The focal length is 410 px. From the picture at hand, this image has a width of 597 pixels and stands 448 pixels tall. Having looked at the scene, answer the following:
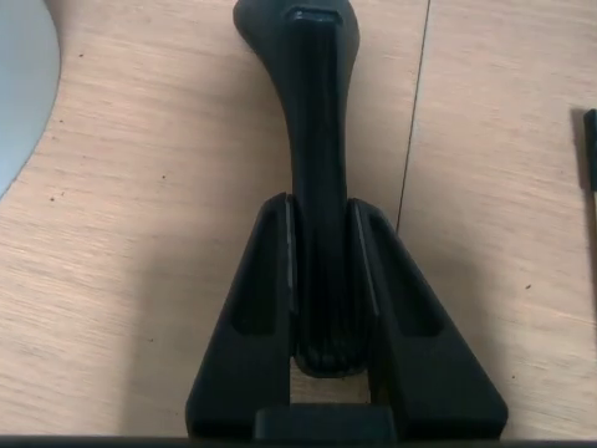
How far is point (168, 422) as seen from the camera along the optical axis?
0.129 m

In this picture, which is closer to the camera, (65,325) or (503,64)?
(65,325)

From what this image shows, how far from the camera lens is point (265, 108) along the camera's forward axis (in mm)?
172

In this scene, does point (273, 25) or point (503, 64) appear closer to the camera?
point (273, 25)

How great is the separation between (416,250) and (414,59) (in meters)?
0.097

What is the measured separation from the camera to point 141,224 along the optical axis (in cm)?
15.1

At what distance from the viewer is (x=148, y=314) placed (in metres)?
0.139

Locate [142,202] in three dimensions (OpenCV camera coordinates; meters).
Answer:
(-0.061, -0.008, 0.155)

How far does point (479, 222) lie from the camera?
16.1 cm

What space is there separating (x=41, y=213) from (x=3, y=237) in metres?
0.015

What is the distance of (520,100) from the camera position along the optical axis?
18.7cm

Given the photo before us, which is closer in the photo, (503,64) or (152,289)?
(152,289)

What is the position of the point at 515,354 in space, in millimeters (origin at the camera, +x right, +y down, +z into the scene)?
(75, 45, 142)

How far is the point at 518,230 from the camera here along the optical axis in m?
0.161

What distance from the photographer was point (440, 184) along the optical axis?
167 millimetres

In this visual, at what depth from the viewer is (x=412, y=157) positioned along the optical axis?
0.171 metres

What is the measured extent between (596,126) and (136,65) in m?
0.199

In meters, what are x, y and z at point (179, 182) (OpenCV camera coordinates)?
(-0.047, -0.017, 0.159)

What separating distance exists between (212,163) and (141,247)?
43 mm

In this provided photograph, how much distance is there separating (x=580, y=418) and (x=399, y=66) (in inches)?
6.15

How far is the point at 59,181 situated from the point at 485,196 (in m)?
0.170
